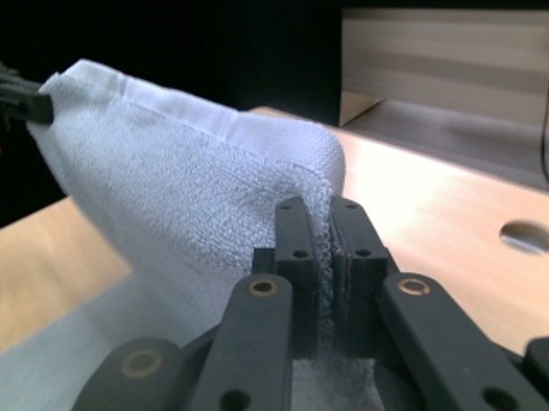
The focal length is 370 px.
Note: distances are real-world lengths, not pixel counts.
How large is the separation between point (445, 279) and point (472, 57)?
1273 millimetres

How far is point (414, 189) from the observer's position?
18.55 inches

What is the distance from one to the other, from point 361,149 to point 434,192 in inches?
5.82

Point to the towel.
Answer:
(177, 206)

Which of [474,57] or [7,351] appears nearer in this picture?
[7,351]

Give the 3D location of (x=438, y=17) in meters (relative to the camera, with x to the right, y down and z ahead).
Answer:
(0.594, -0.682, 1.331)

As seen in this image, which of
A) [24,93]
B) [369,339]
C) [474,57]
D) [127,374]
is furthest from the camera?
[474,57]

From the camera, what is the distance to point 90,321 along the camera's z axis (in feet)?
1.278

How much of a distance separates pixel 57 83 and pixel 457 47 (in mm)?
1433

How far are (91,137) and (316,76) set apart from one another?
1290 millimetres

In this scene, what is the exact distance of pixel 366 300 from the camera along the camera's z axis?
0.255 ft

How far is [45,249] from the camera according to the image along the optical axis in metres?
0.503

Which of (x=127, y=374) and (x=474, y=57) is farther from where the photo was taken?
(x=474, y=57)

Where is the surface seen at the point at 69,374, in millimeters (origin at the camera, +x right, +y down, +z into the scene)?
(-187, 154, 342)

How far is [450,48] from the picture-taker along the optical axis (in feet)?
4.461

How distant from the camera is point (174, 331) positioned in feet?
1.181

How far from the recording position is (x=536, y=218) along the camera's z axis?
0.393 meters

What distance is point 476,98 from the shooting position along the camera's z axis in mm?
1394
